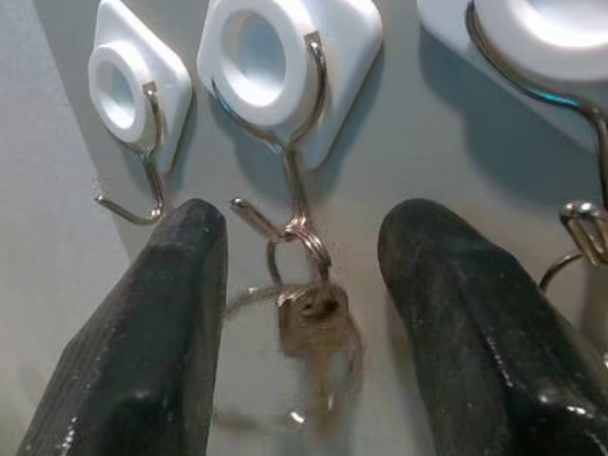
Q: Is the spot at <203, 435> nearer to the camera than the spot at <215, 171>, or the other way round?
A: The spot at <203, 435>
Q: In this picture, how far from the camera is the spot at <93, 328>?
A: 6.5 cm
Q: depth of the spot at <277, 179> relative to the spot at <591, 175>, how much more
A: 5.0 cm
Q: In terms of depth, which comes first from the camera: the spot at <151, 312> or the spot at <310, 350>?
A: The spot at <151, 312>
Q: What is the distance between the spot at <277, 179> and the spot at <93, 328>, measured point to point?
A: 7.5 cm
